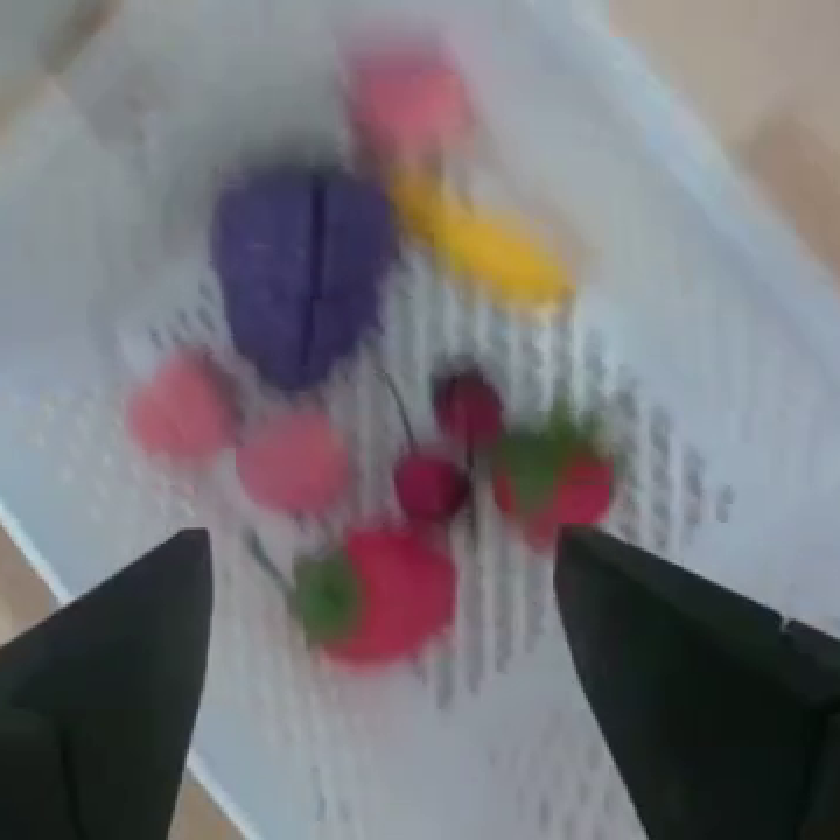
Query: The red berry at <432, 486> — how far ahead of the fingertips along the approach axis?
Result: Approximately 9.7 cm
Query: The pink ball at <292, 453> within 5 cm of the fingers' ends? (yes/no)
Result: No
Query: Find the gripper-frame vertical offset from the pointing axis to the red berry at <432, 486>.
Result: 3.5 cm down
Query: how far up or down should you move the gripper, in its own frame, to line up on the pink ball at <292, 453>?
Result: 2.8 cm down
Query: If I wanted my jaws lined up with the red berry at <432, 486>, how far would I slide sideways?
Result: 2.3 cm to the right
